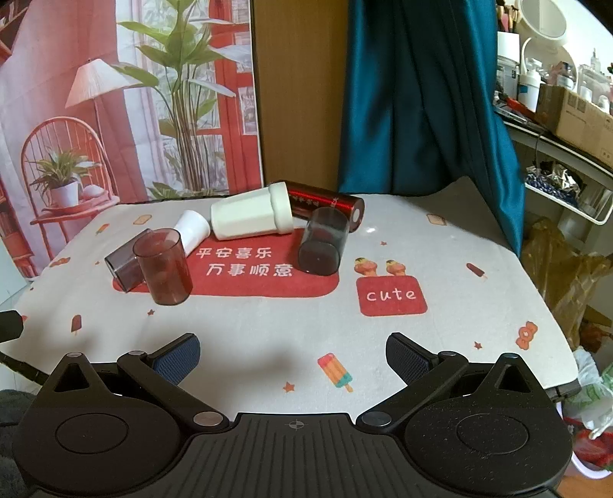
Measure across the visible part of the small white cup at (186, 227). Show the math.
Real span ≈ 5.6 cm
Edges: (178, 219), (201, 243)
Span in the image = √((201 - 178)² + (243 - 219)²) = 33 px
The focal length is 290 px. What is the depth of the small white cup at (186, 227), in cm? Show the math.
Depth = focal length × real span / span in the image = 290 × 5.6 / 33 = 49.2 cm
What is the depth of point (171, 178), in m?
0.81
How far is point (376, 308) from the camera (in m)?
0.36
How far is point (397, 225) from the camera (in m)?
0.52
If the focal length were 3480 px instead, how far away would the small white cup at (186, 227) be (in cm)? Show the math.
Depth = focal length × real span / span in the image = 3480 × 5.6 / 33 = 590.5 cm
